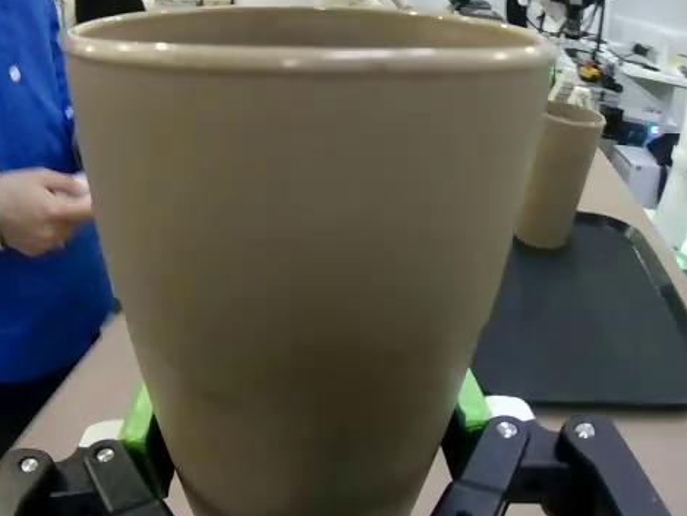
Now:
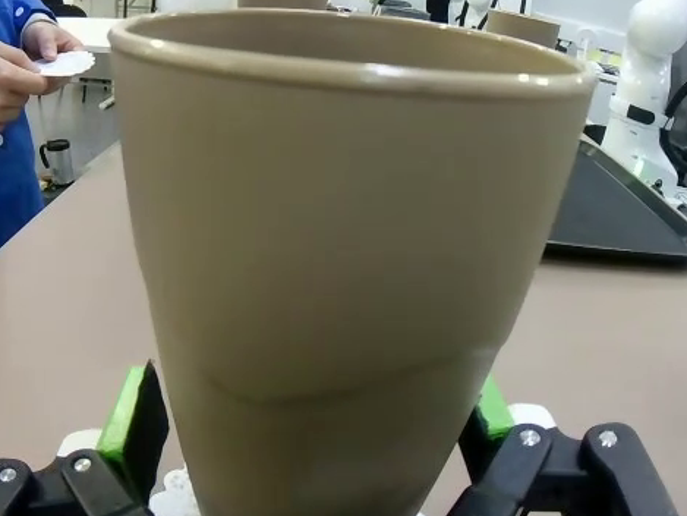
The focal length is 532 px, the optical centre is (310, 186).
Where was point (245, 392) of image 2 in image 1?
on the gripper
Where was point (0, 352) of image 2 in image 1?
hidden
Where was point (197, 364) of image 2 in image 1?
on the gripper
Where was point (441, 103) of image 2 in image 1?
on the gripper
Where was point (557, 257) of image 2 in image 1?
[552, 405]
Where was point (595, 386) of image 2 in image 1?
out of view
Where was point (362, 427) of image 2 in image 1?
on the gripper
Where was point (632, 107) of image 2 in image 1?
out of view
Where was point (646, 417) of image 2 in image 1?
out of view
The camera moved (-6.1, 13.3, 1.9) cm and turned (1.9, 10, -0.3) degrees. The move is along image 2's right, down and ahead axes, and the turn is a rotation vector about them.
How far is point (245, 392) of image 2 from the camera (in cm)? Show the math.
Same point in image 1: it moves with the camera, so can't triangulate
Estimated depth ~ 7.9 cm
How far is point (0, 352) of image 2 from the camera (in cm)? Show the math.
Same point in image 1: hidden, so can't triangulate
Estimated depth ~ 21.6 cm
